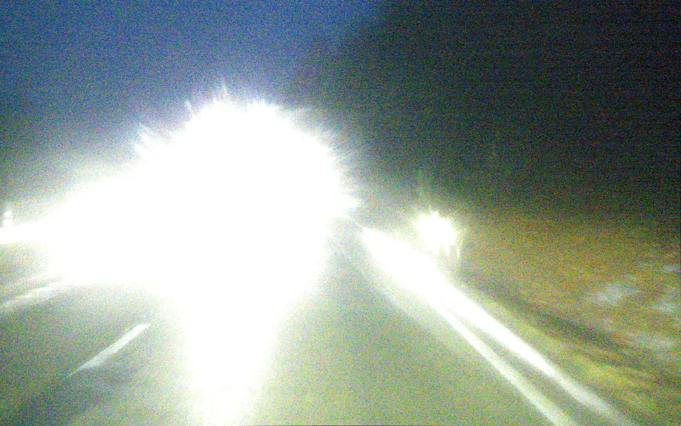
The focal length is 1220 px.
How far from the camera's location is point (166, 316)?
14.1 meters

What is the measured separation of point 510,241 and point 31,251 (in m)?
10.1

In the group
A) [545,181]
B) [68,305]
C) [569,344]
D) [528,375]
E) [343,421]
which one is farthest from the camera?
[545,181]

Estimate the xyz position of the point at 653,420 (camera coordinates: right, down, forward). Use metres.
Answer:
(1.97, 1.32, 7.61)

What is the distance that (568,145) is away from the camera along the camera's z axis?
104ft

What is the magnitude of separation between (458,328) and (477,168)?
36332 millimetres

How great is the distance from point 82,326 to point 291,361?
3.76m

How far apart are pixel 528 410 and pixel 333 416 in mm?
1426

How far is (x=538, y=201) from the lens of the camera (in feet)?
91.2

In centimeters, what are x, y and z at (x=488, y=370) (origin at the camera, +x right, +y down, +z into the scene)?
(130, 138, 1047)

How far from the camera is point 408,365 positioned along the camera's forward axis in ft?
34.9

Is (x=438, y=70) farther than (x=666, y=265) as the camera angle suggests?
Yes

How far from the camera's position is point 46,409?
8437mm

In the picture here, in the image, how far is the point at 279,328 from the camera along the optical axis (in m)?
13.3

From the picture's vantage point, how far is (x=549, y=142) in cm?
3552

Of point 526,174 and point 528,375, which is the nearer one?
point 528,375

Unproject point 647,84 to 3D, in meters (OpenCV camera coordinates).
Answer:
(6.68, -2.65, 26.22)

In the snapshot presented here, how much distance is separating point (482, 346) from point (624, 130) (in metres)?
15.0

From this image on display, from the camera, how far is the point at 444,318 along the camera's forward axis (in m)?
14.4

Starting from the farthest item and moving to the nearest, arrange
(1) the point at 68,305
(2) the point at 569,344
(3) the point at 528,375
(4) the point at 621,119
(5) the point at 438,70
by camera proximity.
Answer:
(5) the point at 438,70
(4) the point at 621,119
(1) the point at 68,305
(2) the point at 569,344
(3) the point at 528,375

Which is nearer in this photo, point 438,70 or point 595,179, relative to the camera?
point 595,179

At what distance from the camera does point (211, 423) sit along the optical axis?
7.97 meters

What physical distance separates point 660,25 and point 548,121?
1115cm
